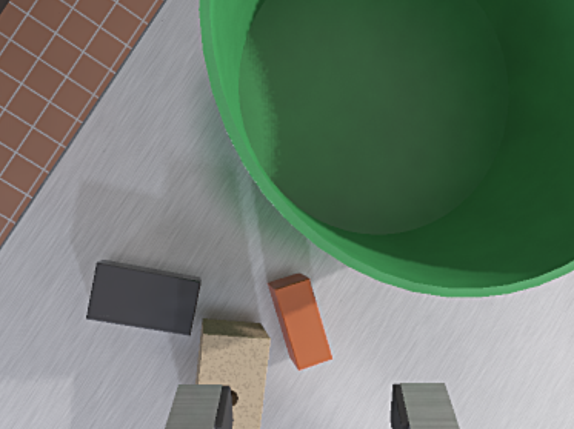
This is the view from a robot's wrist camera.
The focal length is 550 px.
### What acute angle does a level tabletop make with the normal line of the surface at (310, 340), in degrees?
Approx. 90 degrees.

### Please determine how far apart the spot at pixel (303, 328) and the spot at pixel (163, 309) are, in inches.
Approx. 3.3 in.

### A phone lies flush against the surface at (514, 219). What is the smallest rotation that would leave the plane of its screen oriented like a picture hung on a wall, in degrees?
Approx. 9 degrees.

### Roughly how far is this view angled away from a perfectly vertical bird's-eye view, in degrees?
Approx. 9 degrees.

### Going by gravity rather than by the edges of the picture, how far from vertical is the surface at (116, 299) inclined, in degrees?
Approx. 90 degrees.

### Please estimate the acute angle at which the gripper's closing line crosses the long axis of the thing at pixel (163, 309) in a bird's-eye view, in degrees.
Approx. 12 degrees.

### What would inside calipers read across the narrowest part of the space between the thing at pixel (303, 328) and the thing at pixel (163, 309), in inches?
Approx. 1.7 in.

